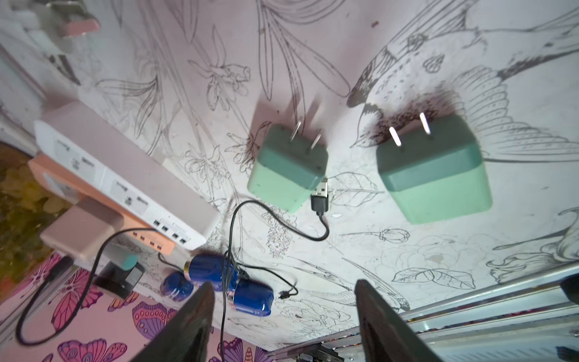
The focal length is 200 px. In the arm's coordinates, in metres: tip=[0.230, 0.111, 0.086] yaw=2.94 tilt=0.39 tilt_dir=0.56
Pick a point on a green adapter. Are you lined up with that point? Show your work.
Green adapter: at (286, 166)
Going straight down, the gripper lands at: (309, 203)
Gap right in the image ~ -0.016 m
Gap up in the image ~ 0.026 m
Image right, in the arm's axes = (cos(yaw), sin(yaw)) = (cos(2.94), sin(2.94)) = (-0.980, 0.200)
Image up, in the arm's axes = (-sin(yaw), cos(yaw)) = (-0.200, -0.980)
Move = gap right * image right + gap up * image up = -0.016 * (-0.980, 0.200) + 0.026 * (-0.200, -0.980) = (0.010, -0.029) m
Target = tip + move = (0.230, 0.111) + (0.010, -0.029) = (0.240, 0.082) m
Distance to move = sqrt(0.010**2 + (-0.029)**2) = 0.031 m
Lined up (within 0.02 m)? 0.031 >= 0.02, so no
